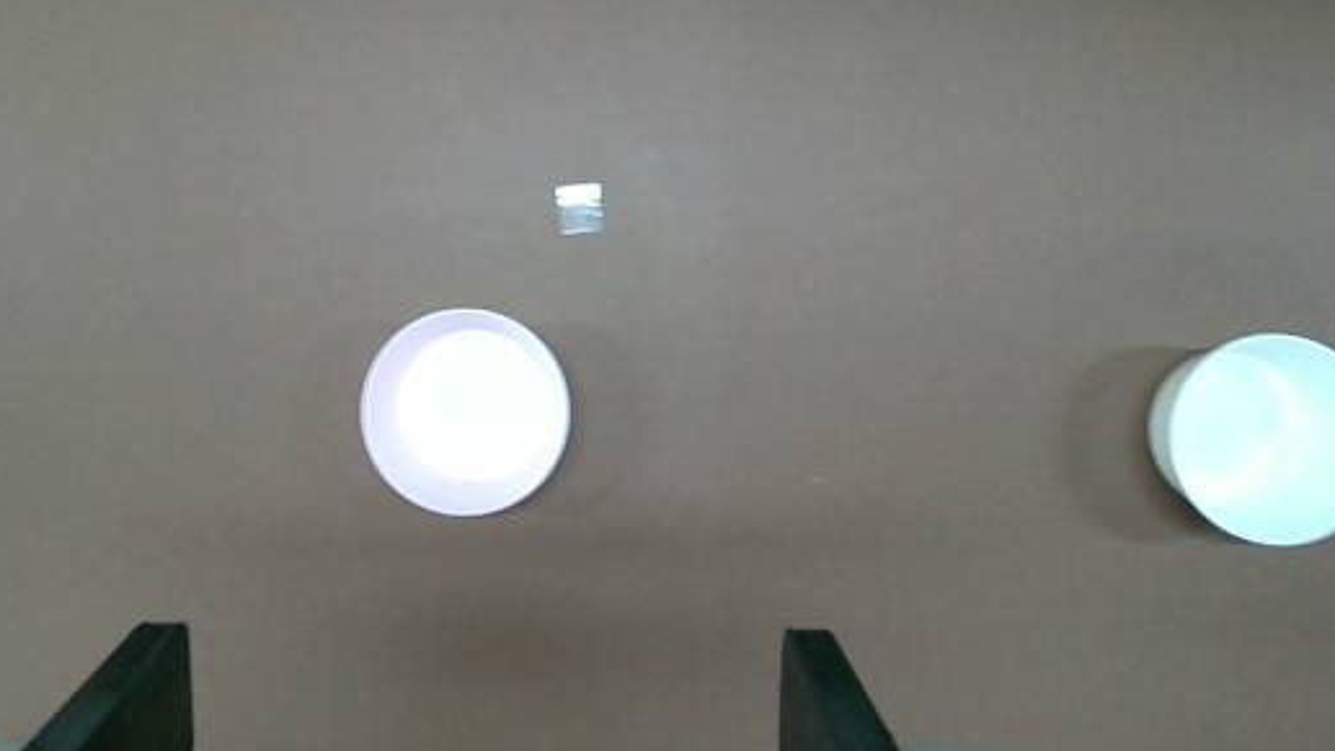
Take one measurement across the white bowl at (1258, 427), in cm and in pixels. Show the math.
True span ≈ 11.8 cm
Edges: (1260, 336), (1260, 540)
Span in pixels = 540 − 336 = 204 px
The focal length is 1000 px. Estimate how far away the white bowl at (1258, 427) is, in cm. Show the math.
Distance = focal length × true span ÷ span in pixels = 1000 × 11.8 ÷ 204 = 57.8 cm
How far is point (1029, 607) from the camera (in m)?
0.60
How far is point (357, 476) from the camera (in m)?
0.62
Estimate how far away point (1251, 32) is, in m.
0.61
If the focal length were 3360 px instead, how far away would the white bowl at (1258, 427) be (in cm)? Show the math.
Distance = focal length × true span ÷ span in pixels = 3360 × 11.8 ÷ 204 = 194.4 cm
